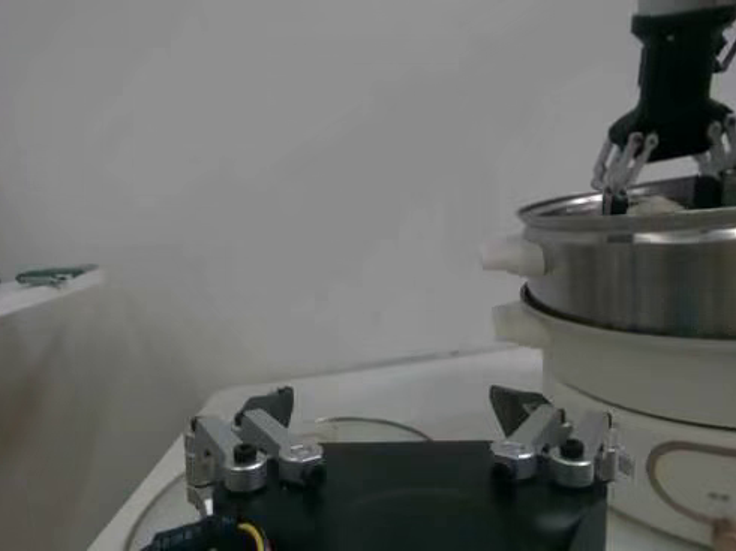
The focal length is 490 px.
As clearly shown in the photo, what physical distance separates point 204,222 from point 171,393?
0.273 meters

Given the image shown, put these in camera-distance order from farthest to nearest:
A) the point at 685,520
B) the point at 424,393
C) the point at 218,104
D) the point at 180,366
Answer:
the point at 180,366 → the point at 218,104 → the point at 424,393 → the point at 685,520

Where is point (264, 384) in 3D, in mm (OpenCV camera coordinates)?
(-156, 164, 740)

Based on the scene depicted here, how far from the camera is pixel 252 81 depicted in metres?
0.663

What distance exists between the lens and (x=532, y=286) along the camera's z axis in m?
0.396

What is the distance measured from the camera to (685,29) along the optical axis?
0.351m

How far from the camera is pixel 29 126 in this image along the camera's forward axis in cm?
68.8

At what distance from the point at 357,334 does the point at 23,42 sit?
61.1 centimetres

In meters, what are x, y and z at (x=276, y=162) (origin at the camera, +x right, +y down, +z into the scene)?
(-0.127, -0.156, 0.683)

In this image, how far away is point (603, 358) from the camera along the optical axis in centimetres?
32.7

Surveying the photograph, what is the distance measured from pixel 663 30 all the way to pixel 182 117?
57.1 centimetres

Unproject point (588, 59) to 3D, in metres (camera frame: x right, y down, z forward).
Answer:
(0.286, -0.281, 0.638)

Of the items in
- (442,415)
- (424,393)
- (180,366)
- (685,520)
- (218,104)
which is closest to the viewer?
(685,520)

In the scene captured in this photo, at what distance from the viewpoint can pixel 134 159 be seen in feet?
2.267

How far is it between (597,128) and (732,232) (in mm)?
450

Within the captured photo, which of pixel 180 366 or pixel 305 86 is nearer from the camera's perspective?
pixel 305 86

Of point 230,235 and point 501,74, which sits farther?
point 230,235

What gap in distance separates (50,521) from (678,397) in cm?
95.3

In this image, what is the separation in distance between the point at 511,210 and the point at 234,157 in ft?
1.283

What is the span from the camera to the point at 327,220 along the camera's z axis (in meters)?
0.696

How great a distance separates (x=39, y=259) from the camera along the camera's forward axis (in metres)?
0.726

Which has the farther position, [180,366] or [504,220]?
[180,366]

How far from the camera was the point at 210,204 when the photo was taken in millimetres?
699
